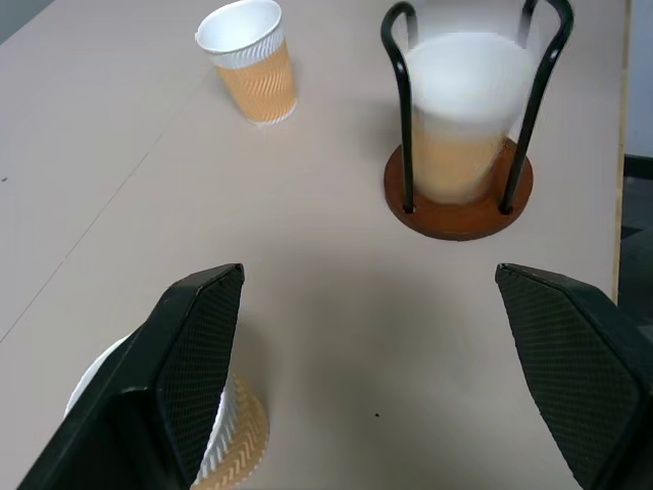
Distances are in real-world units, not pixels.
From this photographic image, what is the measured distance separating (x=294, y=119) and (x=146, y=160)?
146 mm

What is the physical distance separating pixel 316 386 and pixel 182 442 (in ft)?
0.61

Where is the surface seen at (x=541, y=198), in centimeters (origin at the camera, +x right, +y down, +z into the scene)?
(15.0, -3.4, 28.0)

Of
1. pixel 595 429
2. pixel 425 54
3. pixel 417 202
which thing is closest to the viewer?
pixel 595 429

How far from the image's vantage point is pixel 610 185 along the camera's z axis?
0.905ft

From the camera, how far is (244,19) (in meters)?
0.33

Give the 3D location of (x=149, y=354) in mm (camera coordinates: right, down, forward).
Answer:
(-27, 17, 62)

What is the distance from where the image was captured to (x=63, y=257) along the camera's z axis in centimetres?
33.9

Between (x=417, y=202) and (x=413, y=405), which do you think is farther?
(x=417, y=202)

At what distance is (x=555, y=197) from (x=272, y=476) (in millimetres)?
256

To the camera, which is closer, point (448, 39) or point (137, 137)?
point (448, 39)

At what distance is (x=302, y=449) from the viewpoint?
227 mm

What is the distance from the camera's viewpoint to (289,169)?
338 mm

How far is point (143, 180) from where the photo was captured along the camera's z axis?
0.37m

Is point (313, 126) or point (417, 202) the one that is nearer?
point (417, 202)

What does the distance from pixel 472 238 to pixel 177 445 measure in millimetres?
242

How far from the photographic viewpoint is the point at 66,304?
31.4 cm

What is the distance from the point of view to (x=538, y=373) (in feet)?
0.28

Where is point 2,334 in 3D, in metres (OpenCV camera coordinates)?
(-0.254, 0.069, 0.311)

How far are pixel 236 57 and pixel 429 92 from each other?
0.16m

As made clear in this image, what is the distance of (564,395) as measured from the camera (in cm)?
7.5

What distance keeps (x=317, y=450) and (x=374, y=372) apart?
2.14 inches

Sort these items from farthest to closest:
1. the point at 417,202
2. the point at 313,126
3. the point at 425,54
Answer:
the point at 313,126
the point at 417,202
the point at 425,54
